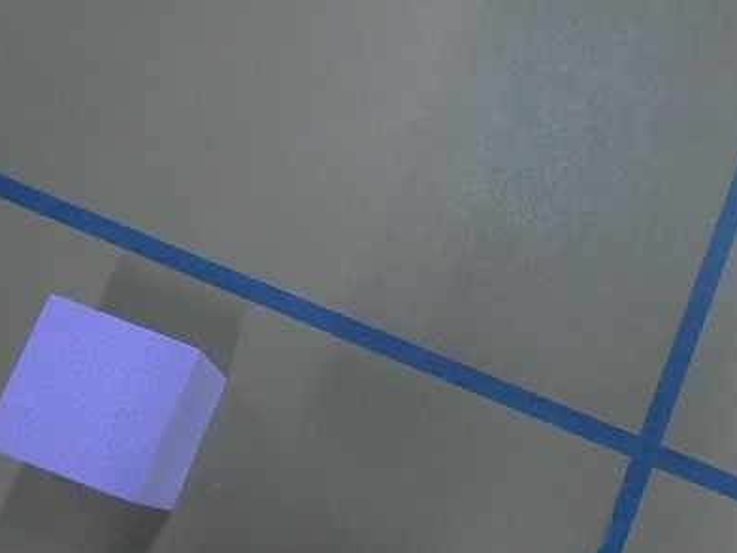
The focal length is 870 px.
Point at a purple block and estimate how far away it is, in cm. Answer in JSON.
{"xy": [108, 401], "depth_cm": 31.9}
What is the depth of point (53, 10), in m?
0.41
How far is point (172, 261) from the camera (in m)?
0.39
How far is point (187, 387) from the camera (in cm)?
32.6
